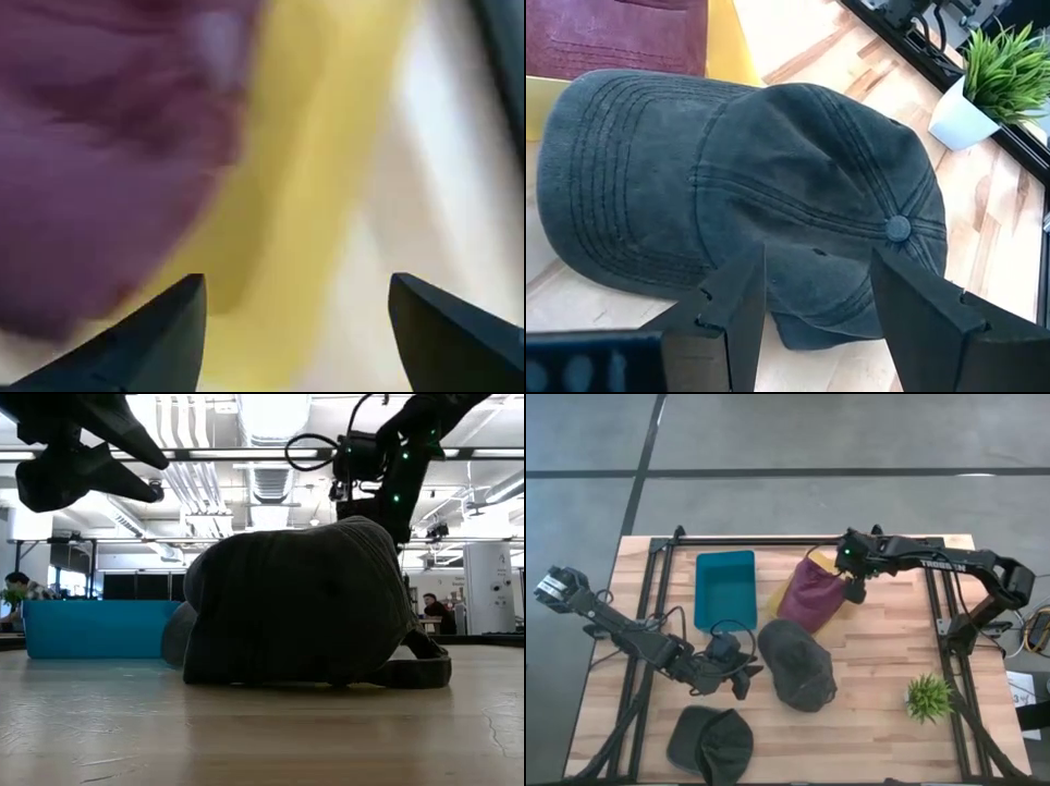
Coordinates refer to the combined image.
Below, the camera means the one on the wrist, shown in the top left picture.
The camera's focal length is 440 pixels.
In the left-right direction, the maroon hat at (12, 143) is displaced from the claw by 11.6 cm left.
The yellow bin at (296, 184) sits 11.6 cm from the gripper's fingertips.
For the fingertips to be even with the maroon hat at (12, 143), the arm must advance 8.3 cm.
